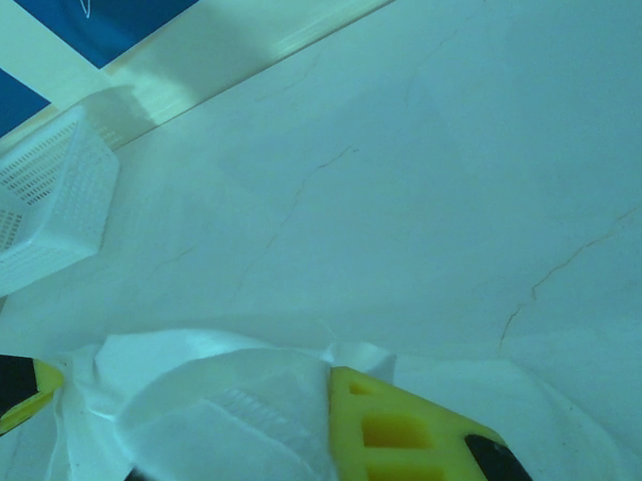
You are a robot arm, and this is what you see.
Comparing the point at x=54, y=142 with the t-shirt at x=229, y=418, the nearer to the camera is the t-shirt at x=229, y=418.
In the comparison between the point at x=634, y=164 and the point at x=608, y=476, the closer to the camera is the point at x=608, y=476.
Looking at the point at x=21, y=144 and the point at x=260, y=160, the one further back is the point at x=21, y=144.
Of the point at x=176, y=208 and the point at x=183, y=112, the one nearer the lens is the point at x=176, y=208.
